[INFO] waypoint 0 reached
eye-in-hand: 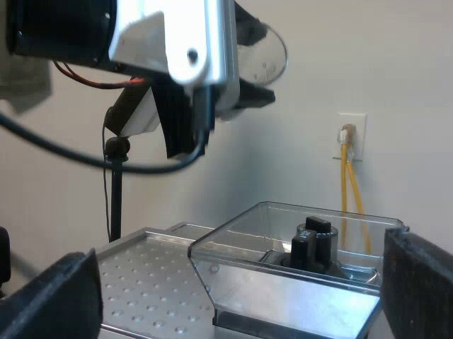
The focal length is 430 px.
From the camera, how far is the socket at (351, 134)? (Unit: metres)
About 1.110 m.

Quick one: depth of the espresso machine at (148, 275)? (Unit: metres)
About 0.405 m.

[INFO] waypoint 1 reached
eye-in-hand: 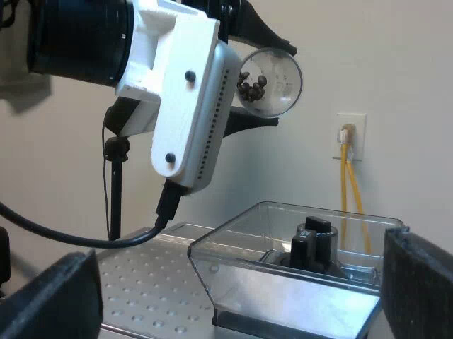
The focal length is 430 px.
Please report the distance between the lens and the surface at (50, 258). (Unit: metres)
About 1.720 m.

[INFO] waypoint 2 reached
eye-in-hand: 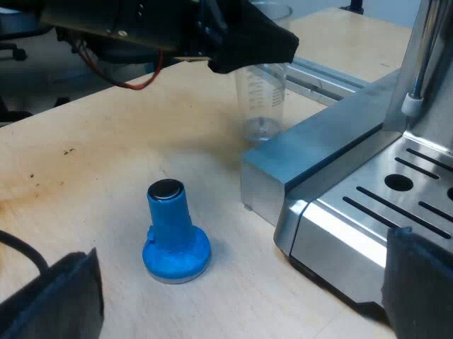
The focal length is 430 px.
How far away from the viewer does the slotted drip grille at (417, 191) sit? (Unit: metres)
About 0.295 m.

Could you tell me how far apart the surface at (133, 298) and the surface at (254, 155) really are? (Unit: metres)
About 0.140 m.

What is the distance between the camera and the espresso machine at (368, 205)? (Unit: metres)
About 0.285 m.

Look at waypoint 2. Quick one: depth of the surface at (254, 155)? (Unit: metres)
About 0.343 m.

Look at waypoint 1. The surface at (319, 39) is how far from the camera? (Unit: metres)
About 1.118 m.

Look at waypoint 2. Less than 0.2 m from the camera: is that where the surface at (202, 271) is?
Nope.

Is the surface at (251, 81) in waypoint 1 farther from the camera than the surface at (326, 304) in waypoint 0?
Yep.

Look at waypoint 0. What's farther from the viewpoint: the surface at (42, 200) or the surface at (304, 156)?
The surface at (42, 200).

